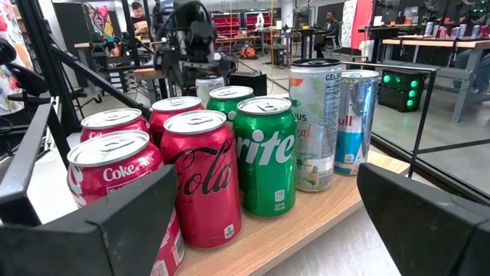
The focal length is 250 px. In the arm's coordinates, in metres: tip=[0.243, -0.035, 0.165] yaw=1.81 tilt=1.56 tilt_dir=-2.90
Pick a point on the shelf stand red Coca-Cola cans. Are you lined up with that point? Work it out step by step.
Shelf stand red Coca-Cola cans: pixel (200, 180)
Going straight down, the gripper lands: below the image
Offset right in the image ≈ -0.050 m
Offset up in the image ≈ 0.088 m
Image right, in the arm's axes = (cos(yaw), sin(yaw)) = (cos(1.81), sin(1.81)) = (-0.237, 0.972)
Image up, in the arm's axes = (-sin(yaw), cos(yaw)) = (-0.972, -0.237)
Move = offset right × image right + offset up × image up = -0.050 × (-0.237, 0.972) + 0.088 × (-0.972, -0.237) = (-0.074, -0.069) m
Goal = tip + move = (0.243, -0.035) + (-0.074, -0.069) = (0.169, -0.104) m
Distance to move = √((-0.074)² + (-0.069)²) = 0.101 m
Lined up (within 0.02 m)? 0.101 ≥ 0.02, so no
